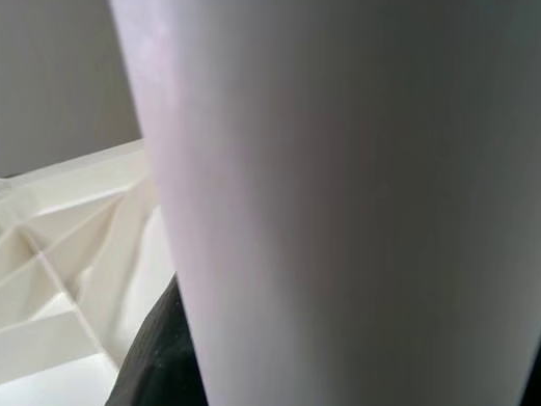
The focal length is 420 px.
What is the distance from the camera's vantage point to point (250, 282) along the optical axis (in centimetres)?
5.5

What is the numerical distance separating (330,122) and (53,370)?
0.707 feet

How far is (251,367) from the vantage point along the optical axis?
6.2cm

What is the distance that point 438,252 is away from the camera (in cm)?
5.0

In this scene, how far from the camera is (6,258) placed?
0.288 meters

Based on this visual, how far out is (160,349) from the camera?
0.065 metres

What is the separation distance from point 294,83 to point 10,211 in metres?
0.372

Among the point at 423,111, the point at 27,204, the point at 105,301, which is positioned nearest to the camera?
the point at 423,111

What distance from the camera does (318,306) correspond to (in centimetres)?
5.4

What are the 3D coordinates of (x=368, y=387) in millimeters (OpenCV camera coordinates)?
(14, 26, 60)

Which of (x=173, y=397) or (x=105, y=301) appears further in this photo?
(x=105, y=301)

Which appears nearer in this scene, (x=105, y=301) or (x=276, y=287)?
(x=276, y=287)

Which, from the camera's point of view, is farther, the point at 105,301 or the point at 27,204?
the point at 27,204

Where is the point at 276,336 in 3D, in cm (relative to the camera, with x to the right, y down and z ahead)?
(0.1, 1.8, 5.8)

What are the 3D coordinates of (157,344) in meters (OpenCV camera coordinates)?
(-0.017, 0.021, 0.066)

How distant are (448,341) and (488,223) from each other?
0.059 ft

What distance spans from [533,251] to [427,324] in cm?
1.7

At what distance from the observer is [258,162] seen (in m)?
0.048

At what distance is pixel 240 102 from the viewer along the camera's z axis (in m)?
0.046

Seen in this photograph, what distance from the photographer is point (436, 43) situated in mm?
41

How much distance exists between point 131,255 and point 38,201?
14.6 centimetres

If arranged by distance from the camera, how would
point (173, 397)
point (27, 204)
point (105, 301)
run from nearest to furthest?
1. point (173, 397)
2. point (105, 301)
3. point (27, 204)
